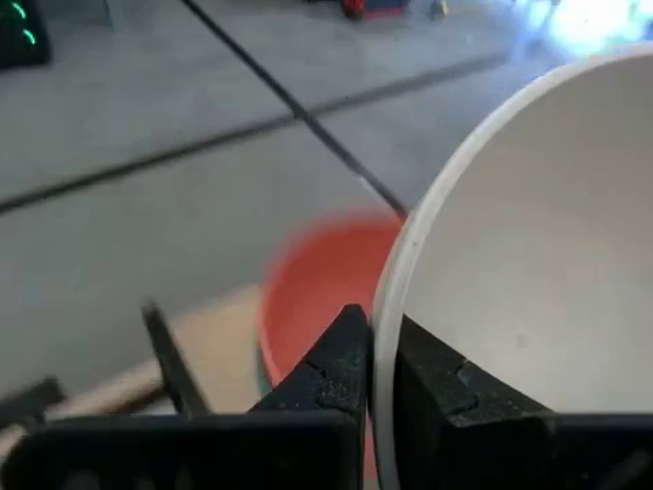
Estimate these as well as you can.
Determine whether the surface at (265, 25) is positioned at a distance of less than 6 m from the camera.
Options: No | Yes
Answer: Yes
From the surface at (114, 59), how far is the surface at (265, 25)?
Options: 1.90 m | 0.25 m | 0.97 m | 0.50 m
Answer: 0.97 m
Is the gap between the camera and the surface at (129, 316) smaller than 2.9 m?
Options: Yes | No
Answer: Yes
Give the depth of the surface at (203, 283) relative to the camera.
Options: 2.38 m | 3.85 m | 1.47 m
Answer: 1.47 m
Need to know if the surface at (114, 59) is further from the camera than the surface at (501, 38).
Options: No | Yes
Answer: No
What distance is the surface at (406, 78) from the camera at?
Options: 0.61 m | 2.59 m | 1.26 m
Answer: 2.59 m
